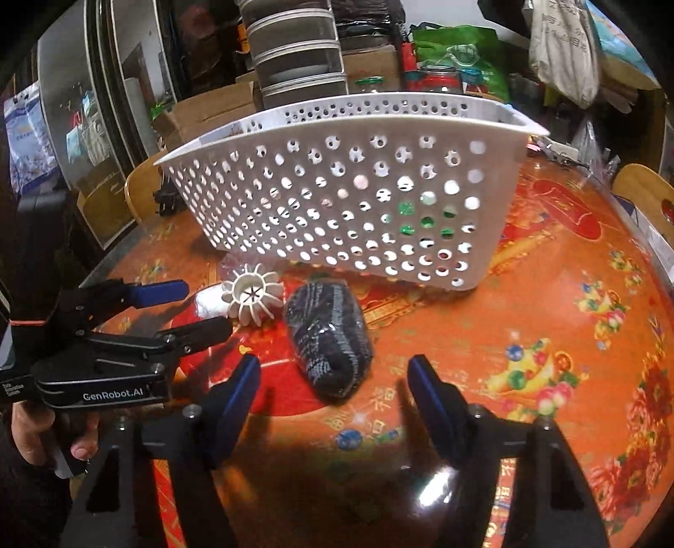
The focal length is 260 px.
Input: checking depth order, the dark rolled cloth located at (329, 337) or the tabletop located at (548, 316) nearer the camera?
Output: The dark rolled cloth
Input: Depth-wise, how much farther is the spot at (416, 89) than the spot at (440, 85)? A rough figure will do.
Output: 37 cm
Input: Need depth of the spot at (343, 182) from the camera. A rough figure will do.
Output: 13 cm
